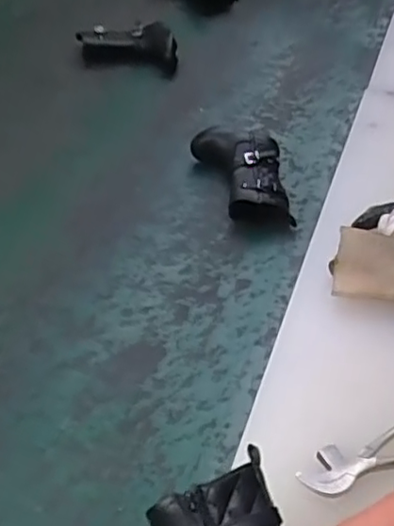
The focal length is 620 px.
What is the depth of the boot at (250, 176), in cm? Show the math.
Edge pixels: (194, 137), (296, 225)
True size ≈ 20.2 cm
Size in pixels = √((296 - 194)² + (225 - 137)²) = 135 px
Depth = focal length · true size / size in pixels = 620 · 20.2 / 135 = 92.8 cm
